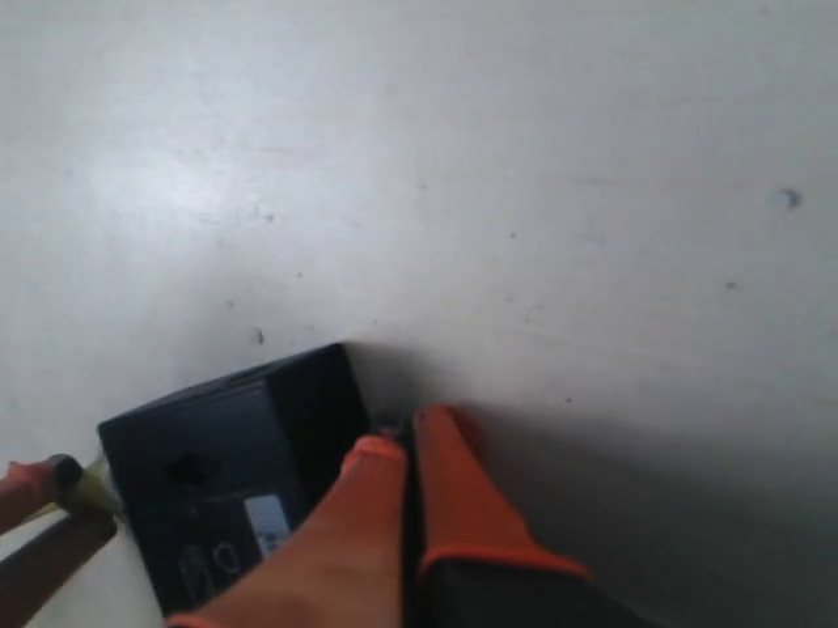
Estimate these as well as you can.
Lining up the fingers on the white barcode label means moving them 0.026 meters to the left and 0.004 meters down.
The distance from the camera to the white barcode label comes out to 0.112 meters.
